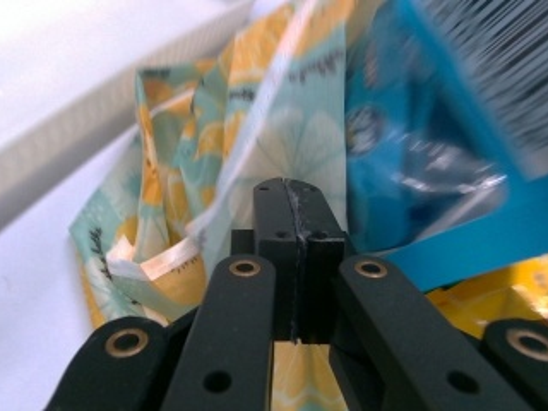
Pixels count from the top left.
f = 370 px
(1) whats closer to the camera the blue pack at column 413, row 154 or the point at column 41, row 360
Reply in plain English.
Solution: That would be the blue pack at column 413, row 154.
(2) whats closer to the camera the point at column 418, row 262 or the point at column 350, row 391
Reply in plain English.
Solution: That would be the point at column 350, row 391.
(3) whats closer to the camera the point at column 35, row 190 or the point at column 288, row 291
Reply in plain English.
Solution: That would be the point at column 288, row 291.
